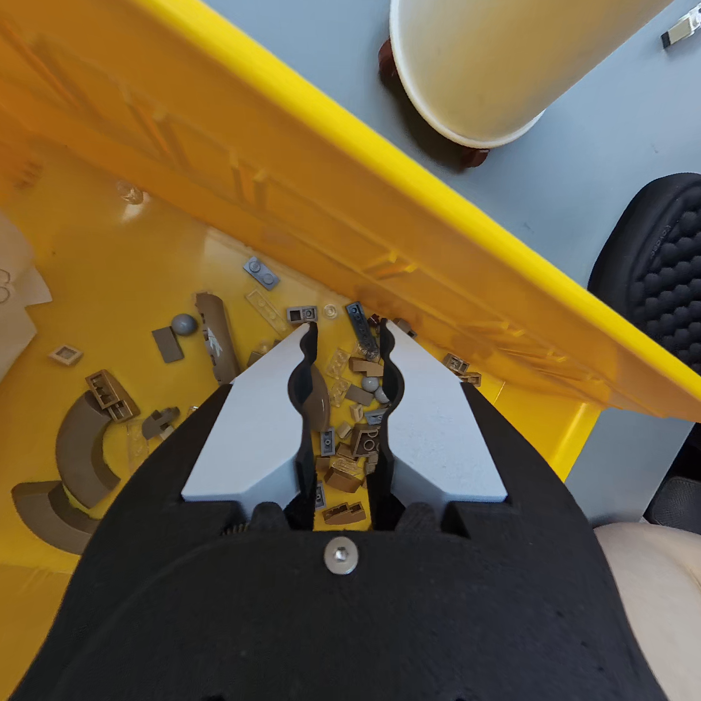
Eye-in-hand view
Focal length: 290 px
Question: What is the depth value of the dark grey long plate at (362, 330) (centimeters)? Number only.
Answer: 15.9

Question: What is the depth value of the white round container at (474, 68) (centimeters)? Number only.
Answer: 11.3

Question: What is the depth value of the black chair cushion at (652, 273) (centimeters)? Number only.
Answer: 19.5

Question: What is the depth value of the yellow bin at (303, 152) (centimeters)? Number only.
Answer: 5.9

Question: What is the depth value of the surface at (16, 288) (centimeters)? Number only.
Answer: 11.5

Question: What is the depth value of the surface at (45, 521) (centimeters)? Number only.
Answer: 13.0

